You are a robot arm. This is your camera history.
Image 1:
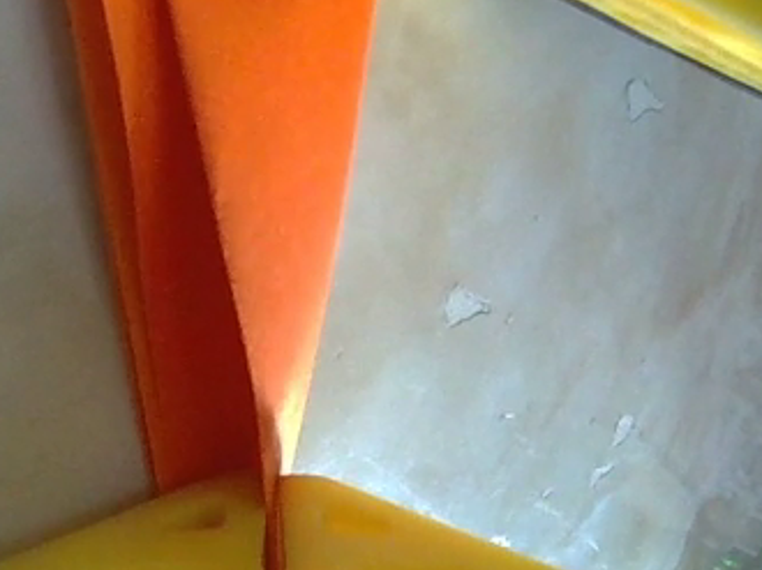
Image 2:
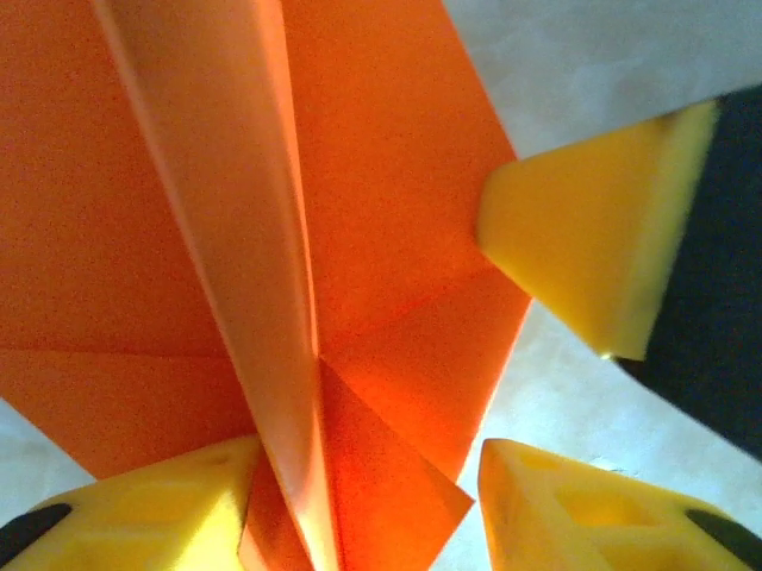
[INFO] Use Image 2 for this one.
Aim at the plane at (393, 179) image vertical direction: Up
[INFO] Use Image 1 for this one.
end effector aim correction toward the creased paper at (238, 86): Left 0 cm, up 5 cm
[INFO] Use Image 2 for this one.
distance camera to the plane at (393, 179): 9 cm
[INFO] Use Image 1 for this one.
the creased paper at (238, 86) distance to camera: 8 cm
